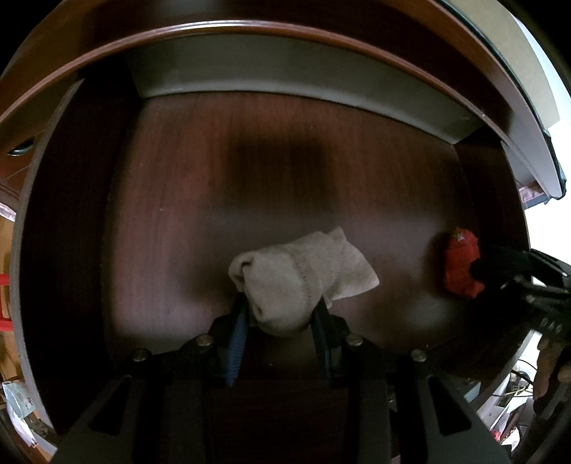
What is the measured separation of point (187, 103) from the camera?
0.157 m

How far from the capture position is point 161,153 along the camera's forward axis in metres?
0.145

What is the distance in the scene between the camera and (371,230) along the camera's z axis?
165 millimetres

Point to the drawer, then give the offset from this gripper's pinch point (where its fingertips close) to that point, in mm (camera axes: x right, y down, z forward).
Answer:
[249, 185], offset (-21, -78, 23)

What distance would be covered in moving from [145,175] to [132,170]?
0.049 feet

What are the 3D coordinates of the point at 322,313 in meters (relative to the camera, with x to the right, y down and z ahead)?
(0.020, 0.032, 0.097)

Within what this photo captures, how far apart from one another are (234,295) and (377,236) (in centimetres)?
11.9

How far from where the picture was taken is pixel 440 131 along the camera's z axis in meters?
0.207

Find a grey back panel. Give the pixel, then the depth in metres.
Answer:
(285,75), 0.156 metres

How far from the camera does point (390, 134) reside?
194 millimetres

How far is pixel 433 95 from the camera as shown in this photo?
149mm

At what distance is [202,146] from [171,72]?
8.8 centimetres

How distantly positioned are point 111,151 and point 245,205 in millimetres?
132

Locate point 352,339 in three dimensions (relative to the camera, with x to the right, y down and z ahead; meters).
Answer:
(0.029, 0.038, 0.078)

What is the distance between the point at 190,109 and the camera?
15.7 cm

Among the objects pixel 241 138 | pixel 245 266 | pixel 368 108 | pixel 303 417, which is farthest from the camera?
pixel 368 108

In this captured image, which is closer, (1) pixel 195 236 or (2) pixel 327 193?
(1) pixel 195 236

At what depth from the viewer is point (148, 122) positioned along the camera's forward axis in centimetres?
14.7

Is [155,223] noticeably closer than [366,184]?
Yes
